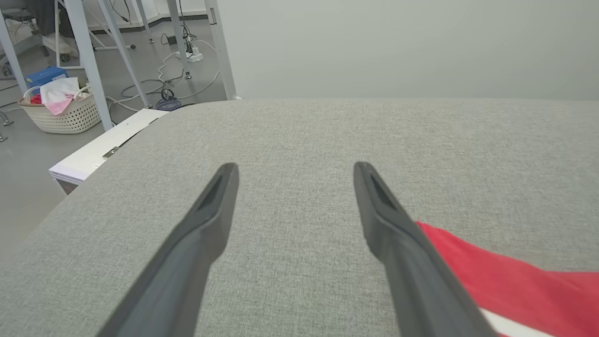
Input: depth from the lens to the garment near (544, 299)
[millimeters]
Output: ~169 millimeters
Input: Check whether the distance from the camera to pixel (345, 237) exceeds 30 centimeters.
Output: no
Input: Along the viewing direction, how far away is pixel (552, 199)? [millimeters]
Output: ~240 millimeters
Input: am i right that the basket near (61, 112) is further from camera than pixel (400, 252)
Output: yes
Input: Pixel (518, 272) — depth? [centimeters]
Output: ~18.0 centimeters
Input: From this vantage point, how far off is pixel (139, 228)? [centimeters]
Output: ~25.7 centimeters
